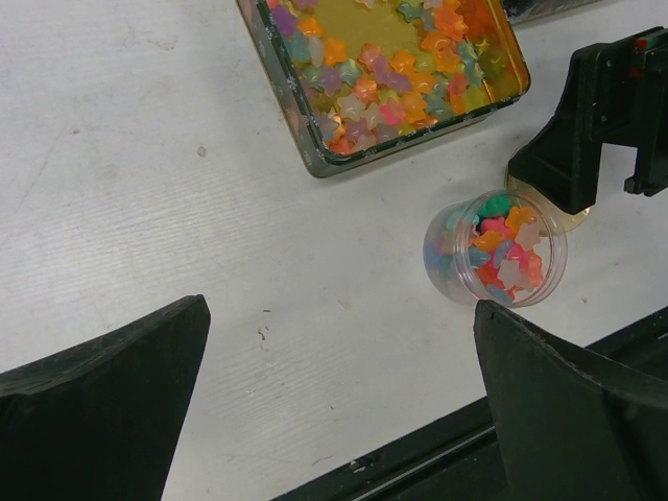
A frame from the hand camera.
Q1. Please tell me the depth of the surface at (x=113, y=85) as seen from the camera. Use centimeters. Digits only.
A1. 29.9

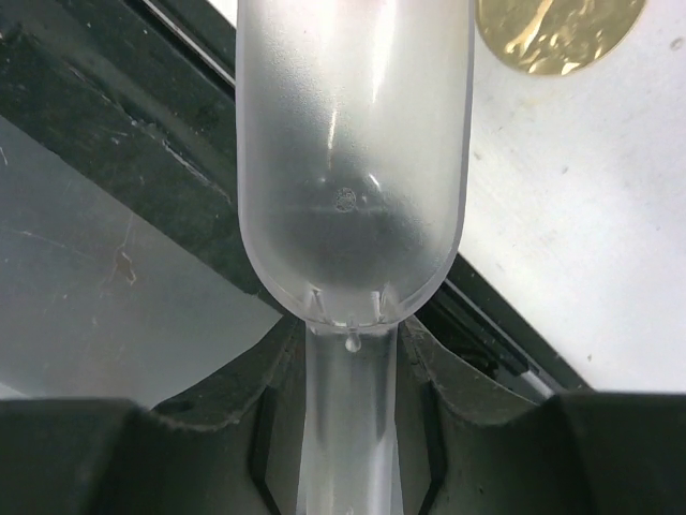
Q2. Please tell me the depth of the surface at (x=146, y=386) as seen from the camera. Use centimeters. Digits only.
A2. 53.0

